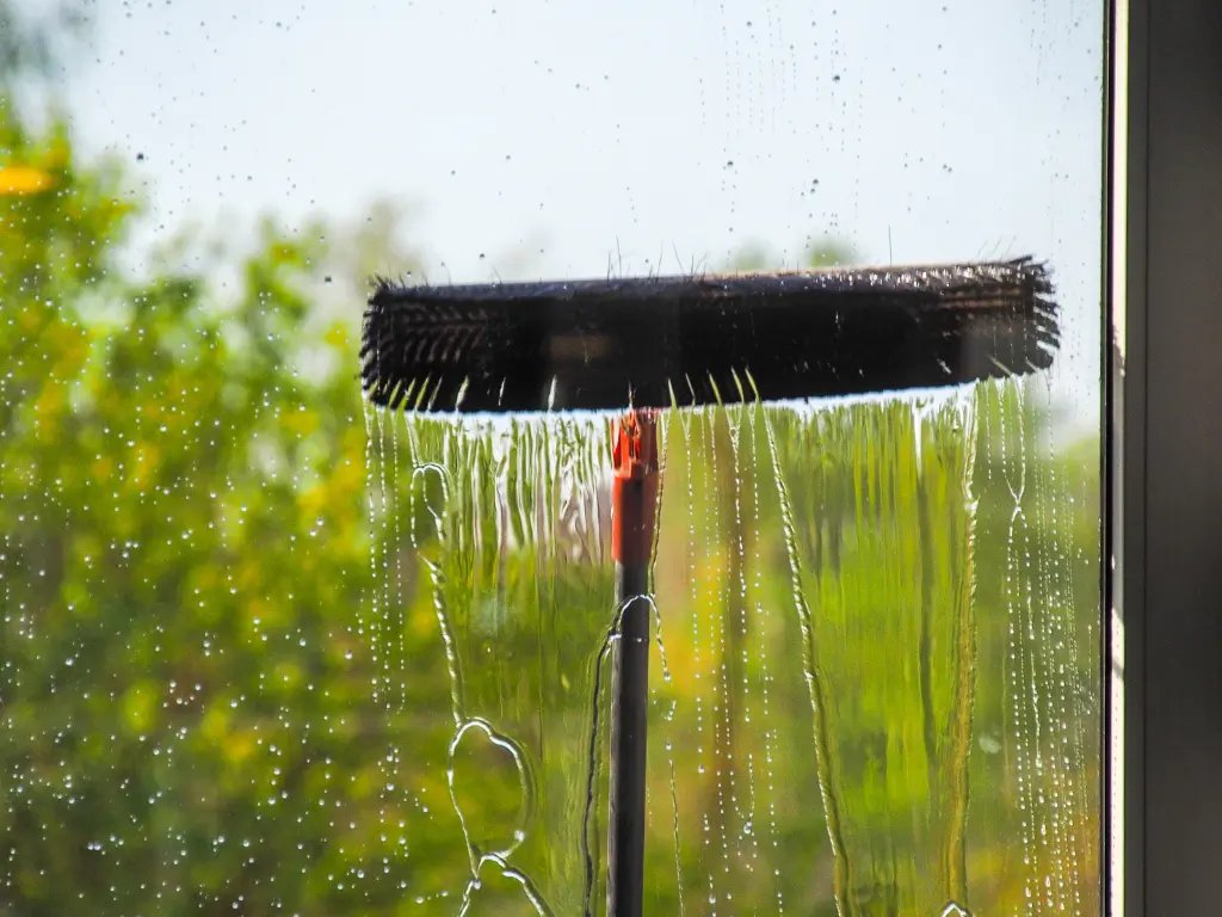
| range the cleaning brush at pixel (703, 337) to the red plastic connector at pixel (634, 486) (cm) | 9.9 |
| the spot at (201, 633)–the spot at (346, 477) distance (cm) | 12.3 |
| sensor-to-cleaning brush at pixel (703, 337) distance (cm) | 87.8 |
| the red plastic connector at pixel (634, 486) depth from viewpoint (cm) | 89.1 |
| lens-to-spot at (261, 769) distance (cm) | 86.0 |
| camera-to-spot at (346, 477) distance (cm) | 86.5 |
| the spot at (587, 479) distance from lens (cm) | 88.9 |
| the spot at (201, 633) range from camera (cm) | 85.5 |
